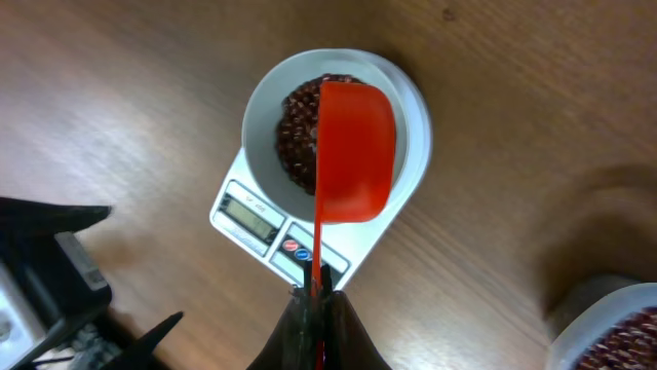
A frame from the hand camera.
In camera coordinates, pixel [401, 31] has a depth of 28.4 cm.
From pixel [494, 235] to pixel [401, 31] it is 19.5 cm.
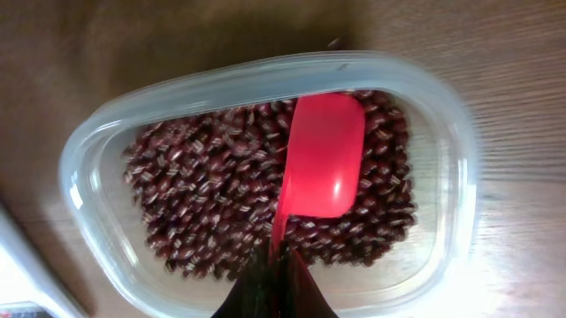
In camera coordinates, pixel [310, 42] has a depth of 15.1 cm.
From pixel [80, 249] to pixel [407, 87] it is 27.1 cm.
